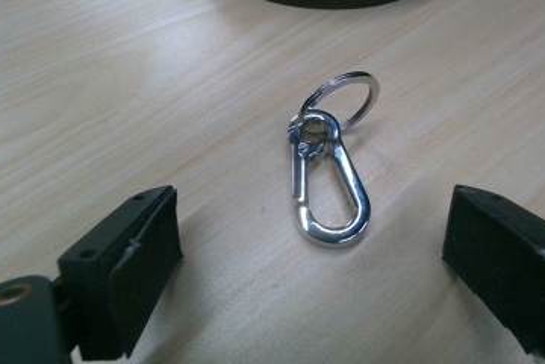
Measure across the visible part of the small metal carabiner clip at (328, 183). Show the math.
Actual span ≈ 5.6 cm
Opposite edges: (324, 244), (336, 78)
Span in pixels = √((336 - 324)² + (244 - 78)²) = 166 px
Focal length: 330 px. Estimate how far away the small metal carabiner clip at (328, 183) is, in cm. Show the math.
Depth = focal length · actual span / span in pixels = 330 · 5.6 / 166 = 11.1 cm
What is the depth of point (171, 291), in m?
0.097
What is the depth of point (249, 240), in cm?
10.4
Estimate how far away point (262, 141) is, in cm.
12.2
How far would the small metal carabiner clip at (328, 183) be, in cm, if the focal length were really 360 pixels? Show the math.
Depth = focal length · actual span / span in pixels = 360 · 5.6 / 166 = 12.1 cm
